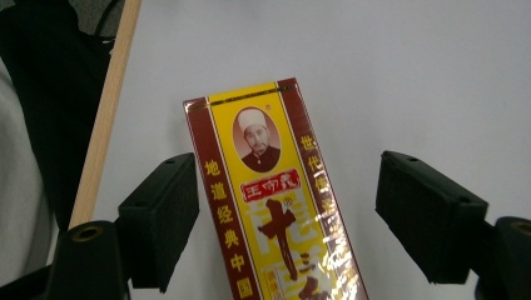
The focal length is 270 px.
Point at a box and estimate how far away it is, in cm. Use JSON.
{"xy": [286, 249], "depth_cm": 12.5}
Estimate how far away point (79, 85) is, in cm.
21.1
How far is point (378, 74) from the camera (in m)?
0.181
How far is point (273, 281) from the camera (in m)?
0.121
